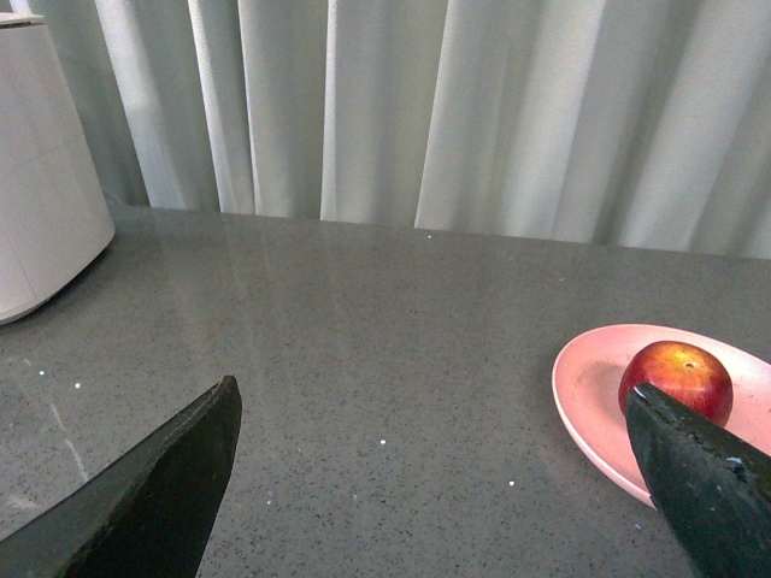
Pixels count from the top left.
- Is the statement 'the apple is to the left of the gripper, as the camera sees it' true or false?
= false
- Without any mirroring error, which side of the gripper does the apple show up on in the camera image, left or right?
= right
